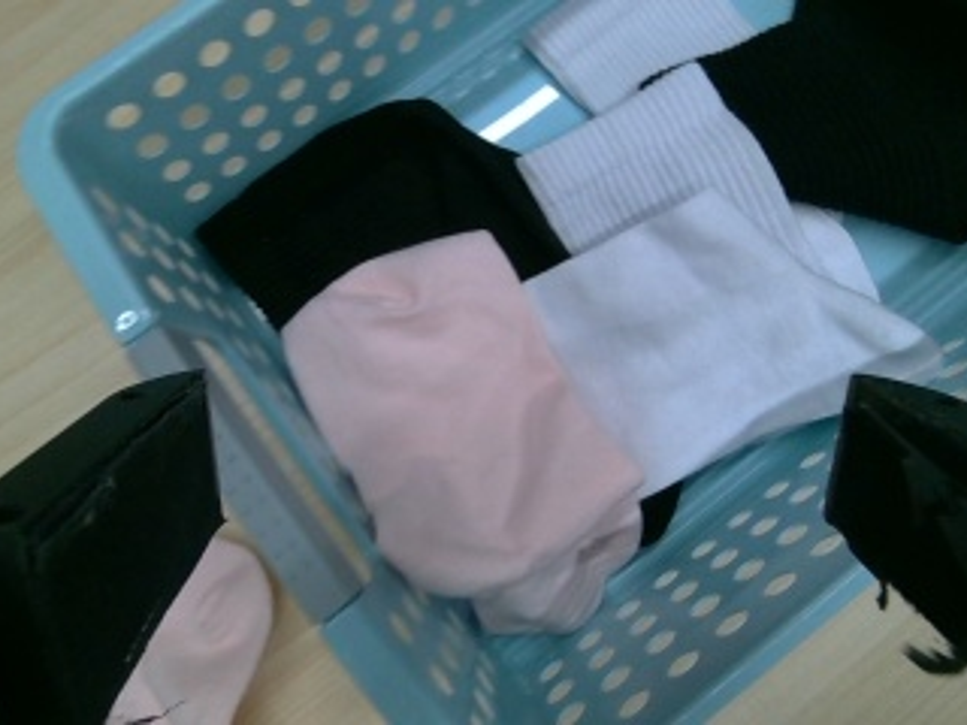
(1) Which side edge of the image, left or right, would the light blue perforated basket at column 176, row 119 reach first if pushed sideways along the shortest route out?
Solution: left
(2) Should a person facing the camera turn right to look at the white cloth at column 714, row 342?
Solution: no
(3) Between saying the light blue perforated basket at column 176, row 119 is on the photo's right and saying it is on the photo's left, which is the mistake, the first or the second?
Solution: the first
